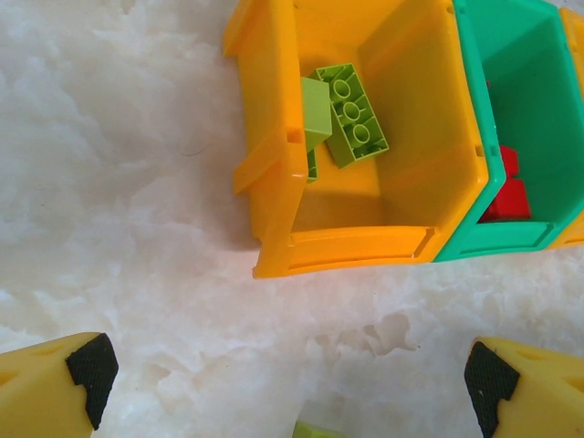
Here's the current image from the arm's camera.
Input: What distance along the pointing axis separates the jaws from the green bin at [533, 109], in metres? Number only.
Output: 0.214
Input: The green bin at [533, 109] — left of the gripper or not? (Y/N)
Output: N
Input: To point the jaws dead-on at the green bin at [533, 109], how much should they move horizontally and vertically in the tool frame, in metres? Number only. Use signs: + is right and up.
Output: (0.187, 0.030)
